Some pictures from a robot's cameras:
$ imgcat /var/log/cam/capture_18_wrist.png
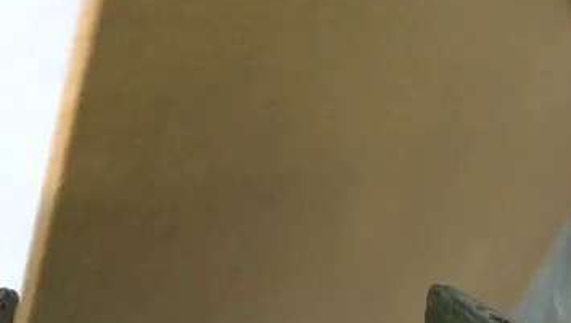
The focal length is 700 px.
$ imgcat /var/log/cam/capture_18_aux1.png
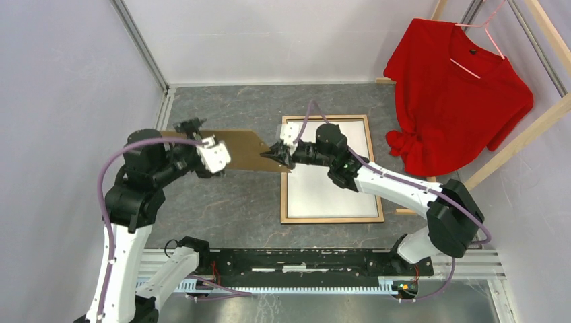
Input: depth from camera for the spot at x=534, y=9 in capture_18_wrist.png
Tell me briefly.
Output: The spot at x=534, y=9 in capture_18_wrist.png sits about 0.197 m away.
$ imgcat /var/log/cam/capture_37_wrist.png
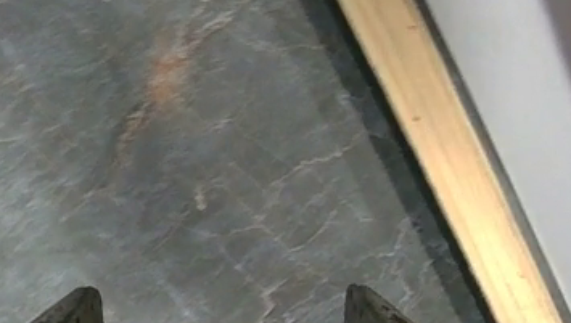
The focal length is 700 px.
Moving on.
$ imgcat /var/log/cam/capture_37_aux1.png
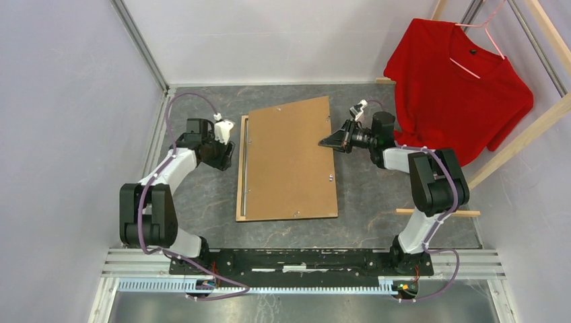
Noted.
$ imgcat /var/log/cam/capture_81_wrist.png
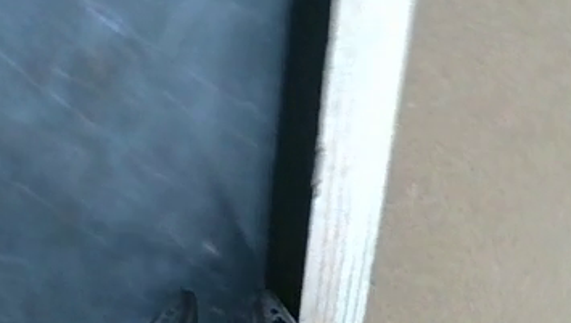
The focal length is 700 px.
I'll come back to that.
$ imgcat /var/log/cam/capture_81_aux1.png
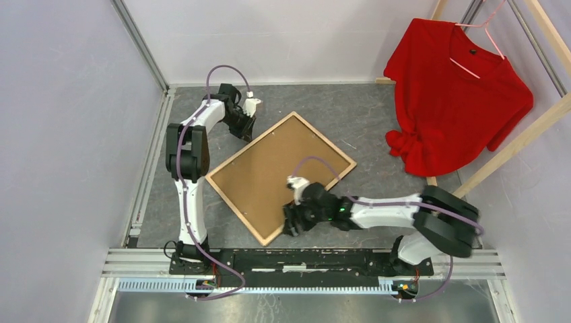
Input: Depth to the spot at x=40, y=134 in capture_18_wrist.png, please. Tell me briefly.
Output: Around 0.684 m.
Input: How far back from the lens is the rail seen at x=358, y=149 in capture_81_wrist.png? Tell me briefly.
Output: 0.139 m or so.
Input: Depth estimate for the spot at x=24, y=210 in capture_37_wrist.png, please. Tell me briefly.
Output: Looks like 0.201 m.
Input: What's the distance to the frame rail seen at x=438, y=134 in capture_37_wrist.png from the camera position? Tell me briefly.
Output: Estimated at 0.196 m.
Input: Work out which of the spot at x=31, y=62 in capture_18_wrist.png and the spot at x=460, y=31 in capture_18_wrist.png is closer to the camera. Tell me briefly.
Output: The spot at x=460, y=31 in capture_18_wrist.png is closer to the camera.
